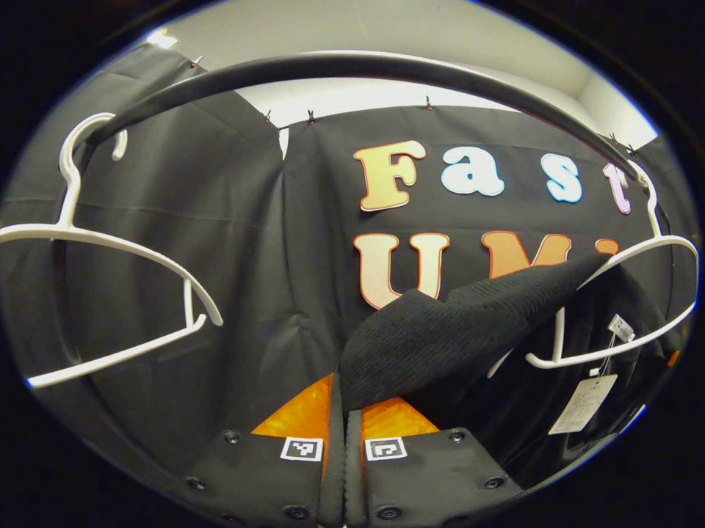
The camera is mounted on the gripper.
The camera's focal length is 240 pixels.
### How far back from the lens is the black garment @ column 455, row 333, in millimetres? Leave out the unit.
118

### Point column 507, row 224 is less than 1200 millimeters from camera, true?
Yes

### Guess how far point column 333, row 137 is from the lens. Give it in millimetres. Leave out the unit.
1035

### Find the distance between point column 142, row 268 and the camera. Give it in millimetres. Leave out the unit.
366

